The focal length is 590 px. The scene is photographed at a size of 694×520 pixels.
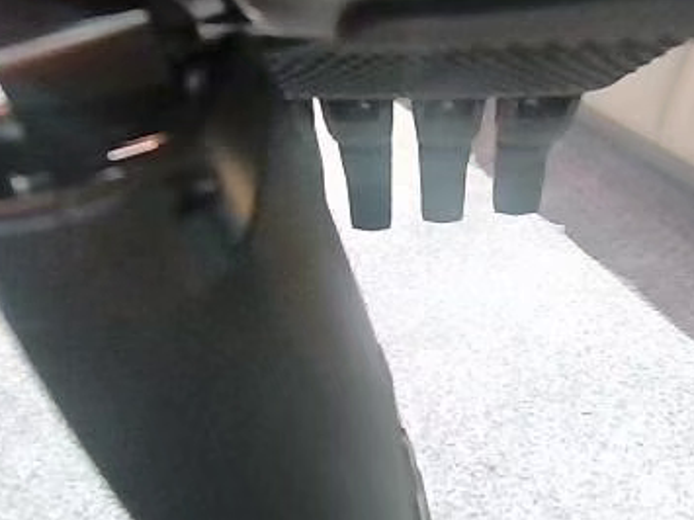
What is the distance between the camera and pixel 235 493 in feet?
0.244

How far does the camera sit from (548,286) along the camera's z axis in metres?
0.614

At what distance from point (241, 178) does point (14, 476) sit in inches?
21.87

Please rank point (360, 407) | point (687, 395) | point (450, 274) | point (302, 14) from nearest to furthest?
point (302, 14)
point (360, 407)
point (687, 395)
point (450, 274)

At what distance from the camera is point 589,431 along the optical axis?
0.488 metres

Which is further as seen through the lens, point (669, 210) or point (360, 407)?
point (669, 210)

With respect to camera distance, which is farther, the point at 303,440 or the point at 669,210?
the point at 669,210

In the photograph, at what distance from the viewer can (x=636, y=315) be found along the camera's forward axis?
574 mm

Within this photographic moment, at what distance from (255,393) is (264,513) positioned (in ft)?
0.060

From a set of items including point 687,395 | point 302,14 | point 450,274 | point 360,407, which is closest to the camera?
point 302,14

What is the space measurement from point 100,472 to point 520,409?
0.484m

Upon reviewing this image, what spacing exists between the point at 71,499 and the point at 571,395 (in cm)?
42.7

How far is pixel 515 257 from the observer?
0.651m

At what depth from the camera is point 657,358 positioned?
1.751ft

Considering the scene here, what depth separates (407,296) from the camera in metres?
0.620

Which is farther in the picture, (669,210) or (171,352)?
(669,210)

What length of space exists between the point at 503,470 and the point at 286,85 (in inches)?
18.16

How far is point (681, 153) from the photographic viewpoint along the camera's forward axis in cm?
60.0

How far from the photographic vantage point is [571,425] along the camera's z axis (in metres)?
0.492

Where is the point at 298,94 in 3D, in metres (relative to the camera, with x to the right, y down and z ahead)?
(-0.006, -0.021, 0.075)

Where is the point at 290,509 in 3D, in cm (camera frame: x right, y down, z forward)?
(-0.7, 3.2, 7.7)

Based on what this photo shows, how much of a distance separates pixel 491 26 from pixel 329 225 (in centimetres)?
3.1

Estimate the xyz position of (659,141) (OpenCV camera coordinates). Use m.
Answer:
(0.343, -0.130, 0.618)
